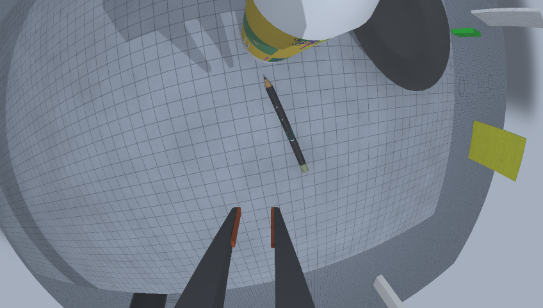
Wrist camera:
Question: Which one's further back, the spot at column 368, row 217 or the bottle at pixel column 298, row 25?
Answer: spot at column 368, row 217

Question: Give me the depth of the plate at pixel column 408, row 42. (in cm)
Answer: 20.6

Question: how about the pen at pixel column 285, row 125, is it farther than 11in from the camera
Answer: no

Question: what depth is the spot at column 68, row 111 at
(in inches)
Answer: 6.2

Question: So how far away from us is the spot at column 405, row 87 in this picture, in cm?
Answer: 20.7

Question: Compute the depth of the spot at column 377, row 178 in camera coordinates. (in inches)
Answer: 10.8

